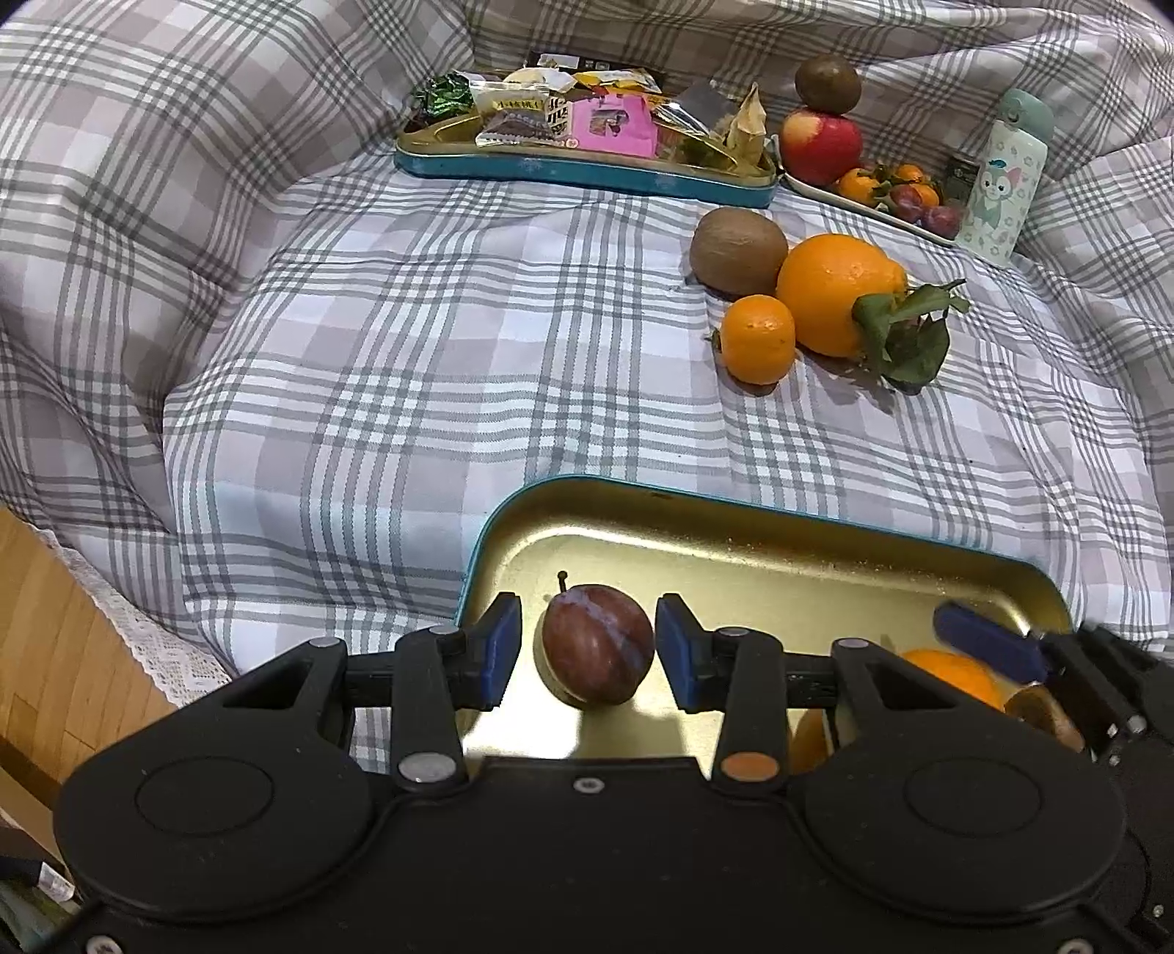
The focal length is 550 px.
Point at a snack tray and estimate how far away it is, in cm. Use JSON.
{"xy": [580, 173], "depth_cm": 35.6}
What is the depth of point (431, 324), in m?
0.269
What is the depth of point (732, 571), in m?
0.224
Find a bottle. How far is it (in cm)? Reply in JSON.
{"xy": [1002, 177], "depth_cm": 35.3}
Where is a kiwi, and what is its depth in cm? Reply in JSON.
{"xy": [738, 250], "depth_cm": 28.0}
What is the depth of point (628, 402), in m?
0.253
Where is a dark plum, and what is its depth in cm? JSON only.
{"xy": [599, 644], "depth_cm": 17.0}
